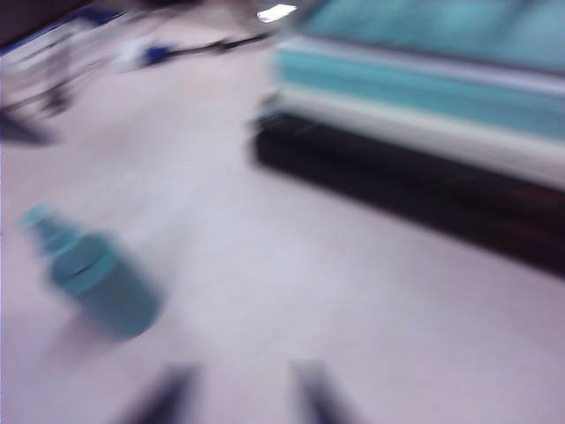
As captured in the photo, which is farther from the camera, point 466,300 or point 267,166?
point 267,166

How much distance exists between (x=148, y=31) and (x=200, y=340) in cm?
52.3

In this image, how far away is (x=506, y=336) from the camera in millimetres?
252

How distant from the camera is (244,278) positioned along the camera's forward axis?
0.31m

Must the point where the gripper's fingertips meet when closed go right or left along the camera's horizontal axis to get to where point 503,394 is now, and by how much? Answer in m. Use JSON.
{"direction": "right", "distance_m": 0.134}

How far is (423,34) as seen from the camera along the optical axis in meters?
0.32

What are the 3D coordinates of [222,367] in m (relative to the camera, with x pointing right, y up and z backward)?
(-0.043, -0.104, -0.268)

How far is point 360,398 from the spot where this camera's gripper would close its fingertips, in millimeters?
174

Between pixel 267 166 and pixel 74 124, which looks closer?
pixel 267 166

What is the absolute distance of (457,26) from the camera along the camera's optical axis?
314 mm

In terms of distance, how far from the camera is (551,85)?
24.1cm

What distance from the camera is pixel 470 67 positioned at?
0.862ft

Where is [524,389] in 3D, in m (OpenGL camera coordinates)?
(0.137, -0.103, -0.232)

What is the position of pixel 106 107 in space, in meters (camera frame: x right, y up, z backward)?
(-0.225, 0.129, -0.502)

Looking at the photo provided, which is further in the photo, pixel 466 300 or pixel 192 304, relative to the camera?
pixel 192 304

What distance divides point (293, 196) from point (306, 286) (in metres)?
0.09

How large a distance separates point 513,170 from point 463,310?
98mm

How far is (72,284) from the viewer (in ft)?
0.78

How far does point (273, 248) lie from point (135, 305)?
11.0cm

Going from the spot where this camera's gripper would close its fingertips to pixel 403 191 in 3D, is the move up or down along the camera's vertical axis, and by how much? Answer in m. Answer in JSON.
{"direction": "up", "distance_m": 0.052}

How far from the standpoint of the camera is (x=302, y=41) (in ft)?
1.08

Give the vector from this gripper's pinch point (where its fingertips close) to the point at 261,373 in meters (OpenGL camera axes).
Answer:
(-0.008, -0.068, -0.166)

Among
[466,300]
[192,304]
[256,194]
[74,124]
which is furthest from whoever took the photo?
[74,124]

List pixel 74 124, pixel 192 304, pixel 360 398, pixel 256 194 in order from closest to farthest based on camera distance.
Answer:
1. pixel 360 398
2. pixel 192 304
3. pixel 256 194
4. pixel 74 124

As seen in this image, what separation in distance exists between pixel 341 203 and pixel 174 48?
38.2 centimetres

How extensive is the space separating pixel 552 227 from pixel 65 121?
0.52 meters

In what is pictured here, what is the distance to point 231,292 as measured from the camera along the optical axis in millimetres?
304
